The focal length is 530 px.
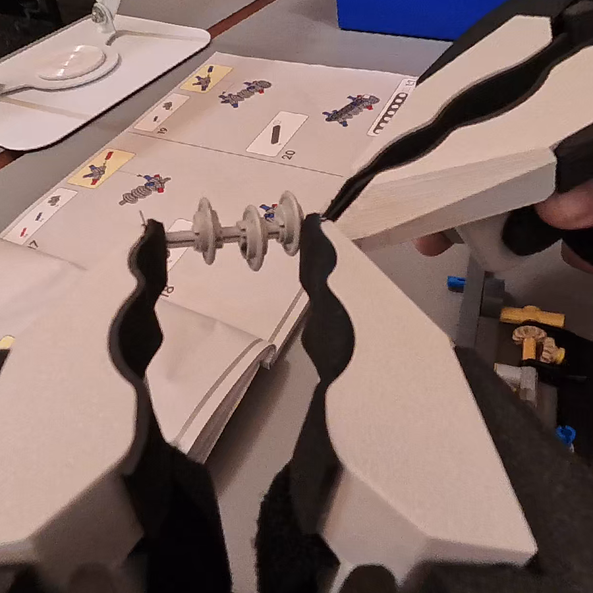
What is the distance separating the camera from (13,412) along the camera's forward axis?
3.01 inches

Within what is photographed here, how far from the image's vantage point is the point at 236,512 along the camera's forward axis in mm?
194

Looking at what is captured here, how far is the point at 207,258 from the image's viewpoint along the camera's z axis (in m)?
0.15

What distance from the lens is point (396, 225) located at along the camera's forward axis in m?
0.15

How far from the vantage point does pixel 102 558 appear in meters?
0.07

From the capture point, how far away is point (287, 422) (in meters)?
0.22

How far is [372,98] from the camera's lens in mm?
385

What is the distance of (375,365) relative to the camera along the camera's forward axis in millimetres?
93

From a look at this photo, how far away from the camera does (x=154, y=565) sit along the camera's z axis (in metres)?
0.18
